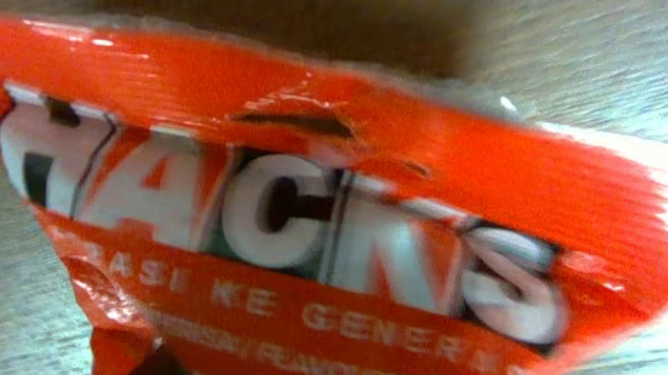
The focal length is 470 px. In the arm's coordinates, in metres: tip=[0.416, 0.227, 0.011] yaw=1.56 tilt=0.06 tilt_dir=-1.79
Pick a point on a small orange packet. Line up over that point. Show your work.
Small orange packet: pixel (381, 251)
Where the gripper would land: (304, 297)
Offset right in the picture ≈ 0.014 m
Offset up in the picture ≈ 0.029 m
Picture right, in the arm's axes = (cos(yaw), sin(yaw)) = (cos(1.56), sin(1.56)) = (0.011, 1.000)
Picture up, in the arm's axes = (-sin(yaw), cos(yaw)) = (-1.000, 0.011)
Move = offset right × picture right + offset up × picture up = 0.014 × (0.011, 1.000) + 0.029 × (-1.000, 0.011) = (-0.029, 0.014) m
Target = tip + move = (0.416, 0.227) + (-0.029, 0.014) = (0.387, 0.241) m
Distance to move = √((-0.029)² + 0.014²) = 0.032 m
Lined up already (within 0.02 m)? 0.032 ≥ 0.02, so no
